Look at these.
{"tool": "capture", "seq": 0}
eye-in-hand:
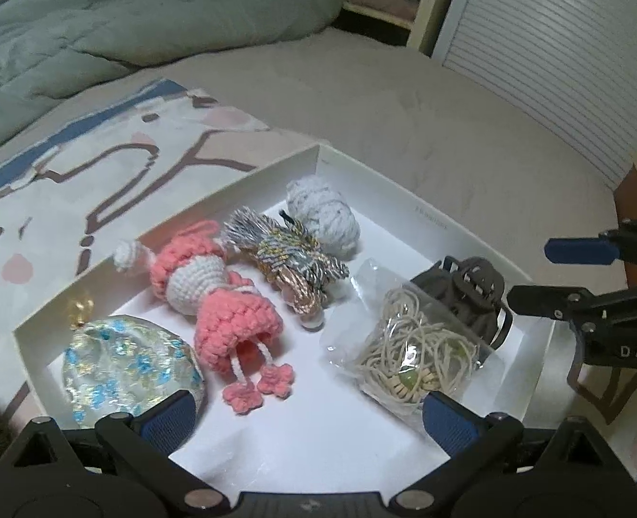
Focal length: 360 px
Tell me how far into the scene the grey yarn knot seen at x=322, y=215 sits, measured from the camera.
11.2 in.
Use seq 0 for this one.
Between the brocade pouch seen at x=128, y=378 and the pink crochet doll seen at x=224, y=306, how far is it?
Estimated: 2.9 in.
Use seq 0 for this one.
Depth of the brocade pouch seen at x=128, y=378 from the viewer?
The brocade pouch seen at x=128, y=378 sits about 7.1 in away.
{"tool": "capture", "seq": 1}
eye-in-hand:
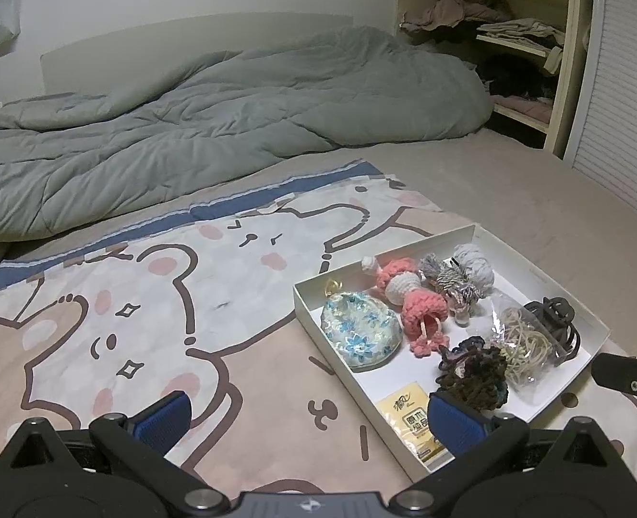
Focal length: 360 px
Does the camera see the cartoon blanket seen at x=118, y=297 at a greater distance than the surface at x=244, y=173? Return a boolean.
False
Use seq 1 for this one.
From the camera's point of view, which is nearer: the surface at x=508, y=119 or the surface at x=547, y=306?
The surface at x=547, y=306, by the look of it.
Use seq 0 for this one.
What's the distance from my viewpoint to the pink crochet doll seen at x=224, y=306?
7.9 in from the camera.
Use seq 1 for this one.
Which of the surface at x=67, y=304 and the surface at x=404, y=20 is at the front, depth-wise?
The surface at x=67, y=304 is closer.
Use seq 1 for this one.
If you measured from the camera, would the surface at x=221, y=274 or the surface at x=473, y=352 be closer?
The surface at x=473, y=352.
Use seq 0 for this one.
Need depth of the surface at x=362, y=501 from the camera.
Its depth is about 2.2 in.
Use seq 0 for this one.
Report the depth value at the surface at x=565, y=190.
22.4 in.
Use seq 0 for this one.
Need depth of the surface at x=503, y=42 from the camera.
28.9 in or so.
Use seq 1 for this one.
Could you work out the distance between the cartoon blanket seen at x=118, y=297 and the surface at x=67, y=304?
Somewhere around 3.6 in.
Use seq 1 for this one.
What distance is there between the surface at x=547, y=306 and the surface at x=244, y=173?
Straight line: 25.9 in.
